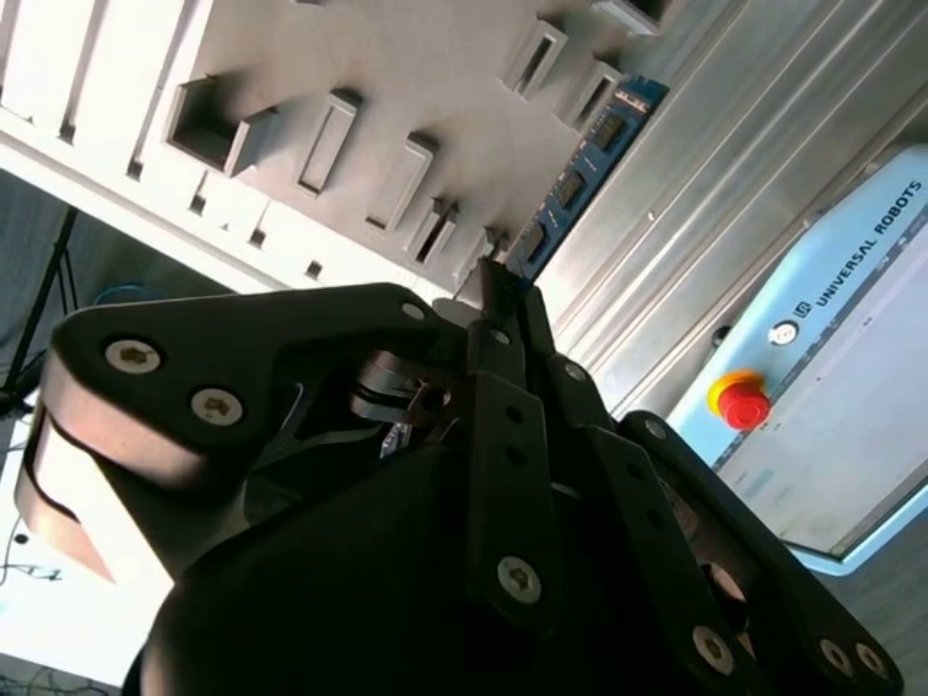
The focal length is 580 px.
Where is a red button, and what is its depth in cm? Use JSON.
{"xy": [743, 402], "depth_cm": 34.8}
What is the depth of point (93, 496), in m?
0.07
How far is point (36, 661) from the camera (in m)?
1.75
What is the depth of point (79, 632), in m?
1.67
